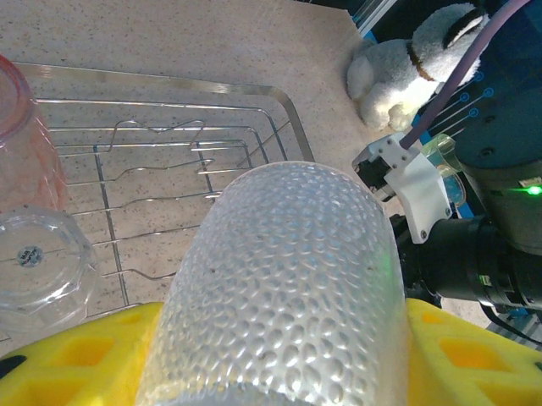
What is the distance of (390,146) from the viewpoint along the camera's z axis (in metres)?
0.234

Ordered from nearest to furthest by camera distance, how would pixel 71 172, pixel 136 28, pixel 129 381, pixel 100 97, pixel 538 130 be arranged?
pixel 129 381 < pixel 538 130 < pixel 71 172 < pixel 100 97 < pixel 136 28

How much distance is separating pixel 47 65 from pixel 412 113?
1.906 ft

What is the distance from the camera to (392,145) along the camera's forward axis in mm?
234

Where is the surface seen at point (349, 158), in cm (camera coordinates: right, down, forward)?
(13.0, -7.3, 54.9)

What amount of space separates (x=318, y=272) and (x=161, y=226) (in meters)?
0.309

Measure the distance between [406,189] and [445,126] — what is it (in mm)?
572

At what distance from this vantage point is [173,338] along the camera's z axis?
0.226 feet

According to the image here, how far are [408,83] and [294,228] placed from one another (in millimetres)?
555

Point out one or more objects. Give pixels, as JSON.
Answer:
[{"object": "clear dimpled cup", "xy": [287, 288]}, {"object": "pink-red cup", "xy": [24, 144]}, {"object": "silver wire rack", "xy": [169, 161]}]

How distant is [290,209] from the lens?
0.084 meters

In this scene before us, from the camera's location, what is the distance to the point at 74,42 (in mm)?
386

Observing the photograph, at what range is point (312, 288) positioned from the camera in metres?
0.068

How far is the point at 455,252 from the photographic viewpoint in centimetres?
21.2

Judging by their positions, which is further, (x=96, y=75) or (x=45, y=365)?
(x=96, y=75)

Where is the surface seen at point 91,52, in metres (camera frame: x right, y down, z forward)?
(-0.216, -0.180, 0.391)

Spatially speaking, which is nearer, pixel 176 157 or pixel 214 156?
pixel 176 157

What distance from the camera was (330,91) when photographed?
1.953ft
